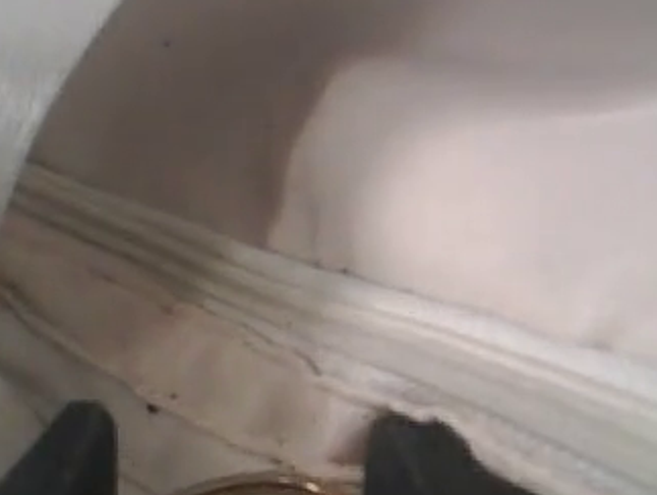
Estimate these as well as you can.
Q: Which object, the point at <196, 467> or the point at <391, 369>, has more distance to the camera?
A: point at <196, 467>
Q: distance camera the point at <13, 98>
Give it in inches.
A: 5.6
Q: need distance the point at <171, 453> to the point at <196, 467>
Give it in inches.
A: 0.2
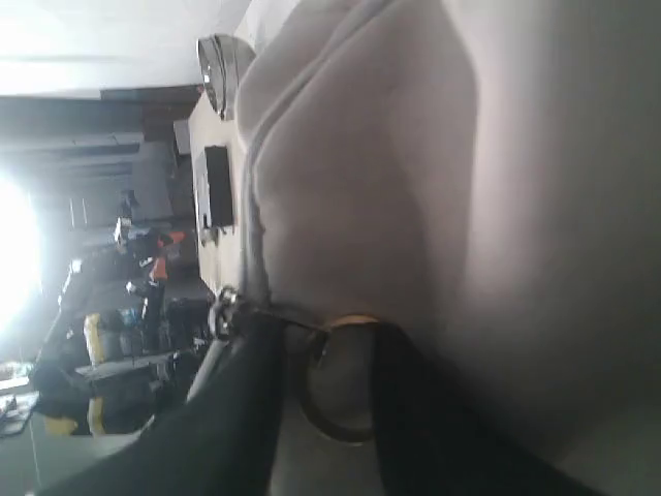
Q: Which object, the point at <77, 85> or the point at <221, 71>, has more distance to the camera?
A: point at <77, 85>
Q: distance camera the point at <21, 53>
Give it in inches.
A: 57.4
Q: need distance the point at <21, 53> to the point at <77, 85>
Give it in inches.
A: 21.6
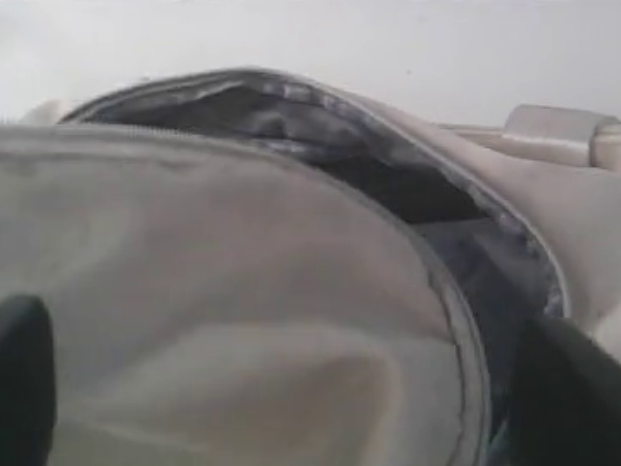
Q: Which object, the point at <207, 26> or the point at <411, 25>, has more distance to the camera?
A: point at <207, 26>
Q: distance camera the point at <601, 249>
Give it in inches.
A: 12.2
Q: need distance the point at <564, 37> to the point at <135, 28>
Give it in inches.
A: 18.6
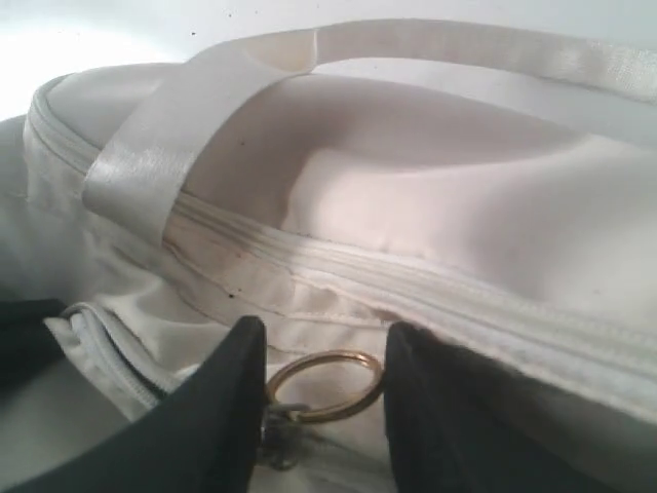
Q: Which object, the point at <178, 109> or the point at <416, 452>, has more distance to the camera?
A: point at <178, 109>
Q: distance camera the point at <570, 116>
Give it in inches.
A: 8.4
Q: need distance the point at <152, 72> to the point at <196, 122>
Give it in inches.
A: 1.8
